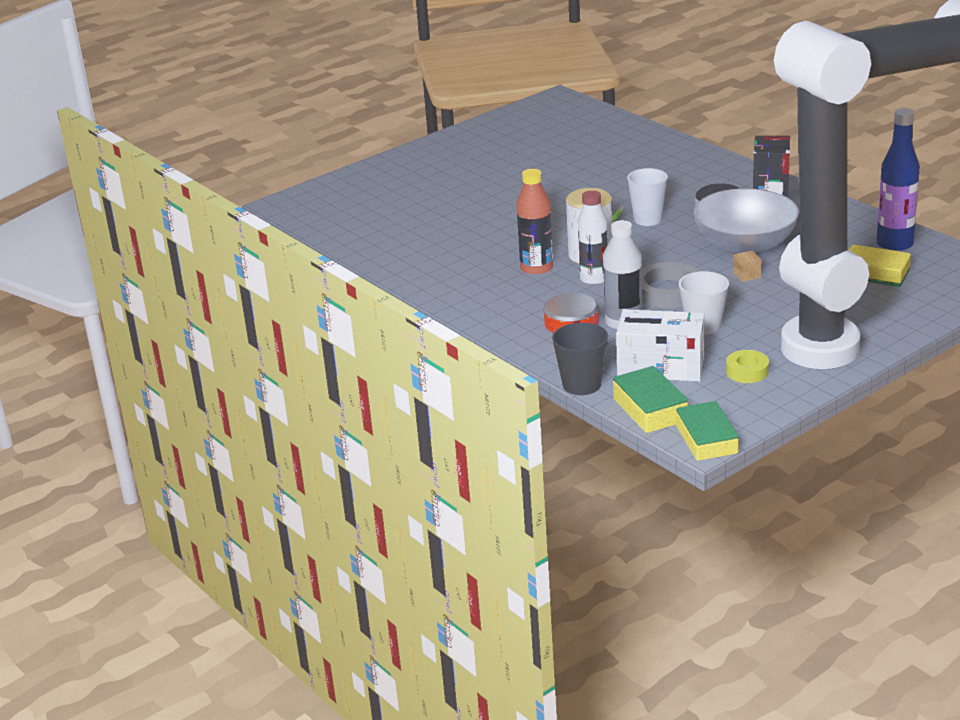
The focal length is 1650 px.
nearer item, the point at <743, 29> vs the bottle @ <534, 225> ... bottle @ <534, 225>
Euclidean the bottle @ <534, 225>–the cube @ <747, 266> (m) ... 0.35
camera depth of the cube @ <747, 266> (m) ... 2.63
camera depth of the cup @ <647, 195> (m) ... 2.79
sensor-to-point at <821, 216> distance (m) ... 2.30
